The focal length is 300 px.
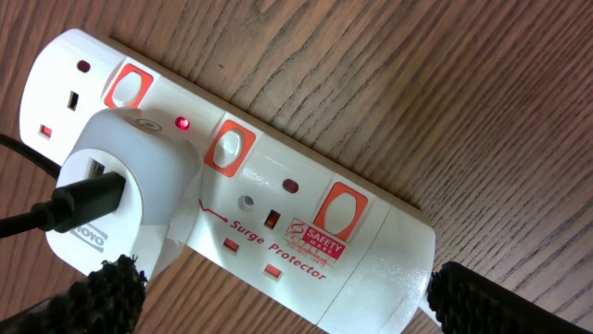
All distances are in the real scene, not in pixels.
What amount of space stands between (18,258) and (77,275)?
0.048 meters

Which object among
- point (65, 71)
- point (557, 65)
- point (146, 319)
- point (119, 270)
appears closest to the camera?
point (119, 270)

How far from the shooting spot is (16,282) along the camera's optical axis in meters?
0.211

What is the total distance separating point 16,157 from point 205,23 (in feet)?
0.502

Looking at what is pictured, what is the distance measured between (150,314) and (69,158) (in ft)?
0.428

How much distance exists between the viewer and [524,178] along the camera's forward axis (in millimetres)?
128

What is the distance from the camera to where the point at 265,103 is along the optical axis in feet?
0.478

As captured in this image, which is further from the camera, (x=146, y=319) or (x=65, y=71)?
(x=146, y=319)

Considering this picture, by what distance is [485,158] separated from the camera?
12.9cm

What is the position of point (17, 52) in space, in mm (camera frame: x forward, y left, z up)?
(172, 160, 65)

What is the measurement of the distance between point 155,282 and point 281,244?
0.341ft

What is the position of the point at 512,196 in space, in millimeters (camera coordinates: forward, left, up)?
(130, -96, -13)

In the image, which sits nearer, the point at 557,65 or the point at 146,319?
the point at 557,65

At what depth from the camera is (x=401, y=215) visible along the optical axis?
0.122 meters

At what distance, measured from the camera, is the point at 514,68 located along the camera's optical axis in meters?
0.121

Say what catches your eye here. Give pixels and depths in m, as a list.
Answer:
- small red light [182,122]: 0.131 m
- socket [279,213]: 0.127 m
- black plug [84,199]: 0.088 m
- white adapter [131,186]: 0.101 m

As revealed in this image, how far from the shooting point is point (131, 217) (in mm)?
104

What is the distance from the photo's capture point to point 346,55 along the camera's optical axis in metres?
0.133
